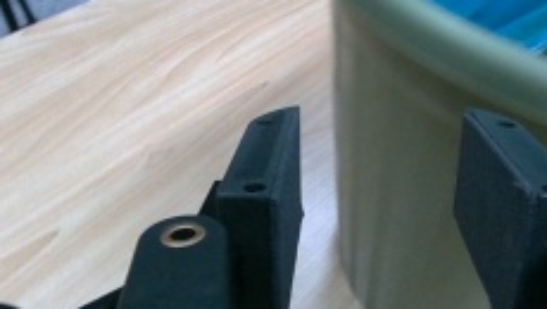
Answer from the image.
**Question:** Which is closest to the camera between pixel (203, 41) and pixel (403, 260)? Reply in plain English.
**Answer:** Pixel (403, 260) is nearer.

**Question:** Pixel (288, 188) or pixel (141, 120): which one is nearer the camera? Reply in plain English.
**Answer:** Going with pixel (288, 188).

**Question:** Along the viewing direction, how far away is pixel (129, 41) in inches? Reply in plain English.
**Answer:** Close to 17.0 inches.

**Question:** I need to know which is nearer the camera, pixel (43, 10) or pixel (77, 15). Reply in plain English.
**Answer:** Pixel (77, 15), by the look of it.

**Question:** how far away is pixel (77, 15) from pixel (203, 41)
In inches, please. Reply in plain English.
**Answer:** Estimated: 4.6 inches.

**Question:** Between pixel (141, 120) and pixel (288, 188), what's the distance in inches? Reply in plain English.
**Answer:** About 11.8 inches apart.

